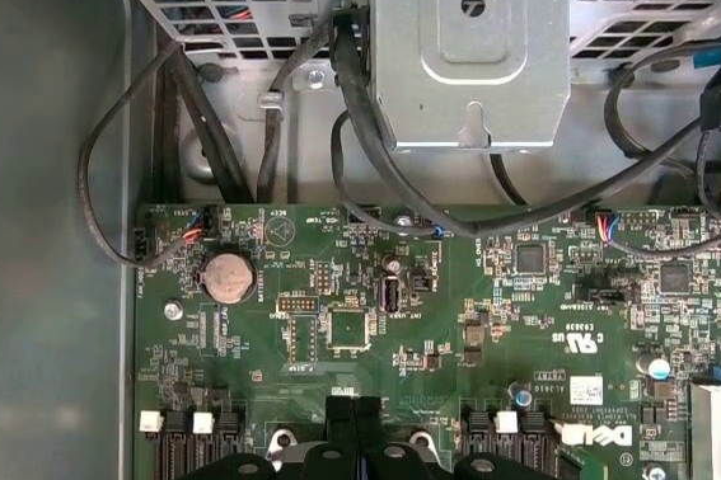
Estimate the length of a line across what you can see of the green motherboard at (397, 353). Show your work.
Physical size ≈ 23.4 cm
Endpoints: (134, 341), (710, 369)
Size in pixels = √((710 − 134)² + (369 − 341)²) = 577 px
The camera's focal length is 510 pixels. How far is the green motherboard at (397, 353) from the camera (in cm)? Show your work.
Depth = focal length × physical size ÷ size in pixels = 510 × 23.4 ÷ 577 = 20.7 cm
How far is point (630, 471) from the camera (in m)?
0.20
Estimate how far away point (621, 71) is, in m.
0.22
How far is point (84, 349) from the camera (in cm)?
17.5
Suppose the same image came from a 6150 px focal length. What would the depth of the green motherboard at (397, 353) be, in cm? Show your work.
Depth = focal length × physical size ÷ size in pixels = 6150 × 23.4 ÷ 577 = 249.4 cm
